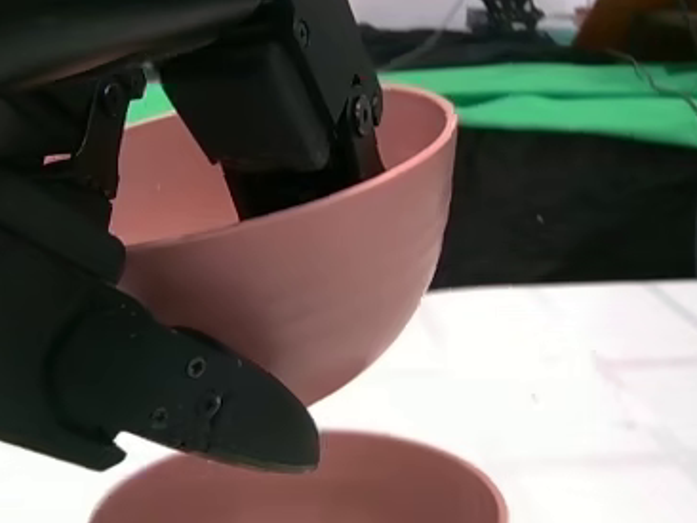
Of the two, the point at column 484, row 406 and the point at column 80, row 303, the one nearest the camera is the point at column 80, row 303.
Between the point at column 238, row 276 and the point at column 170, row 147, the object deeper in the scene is the point at column 170, row 147.
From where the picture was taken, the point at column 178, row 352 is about 108 millimetres away.
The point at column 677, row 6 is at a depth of 975 millimetres.
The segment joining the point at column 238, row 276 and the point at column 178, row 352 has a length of 18 millimetres.
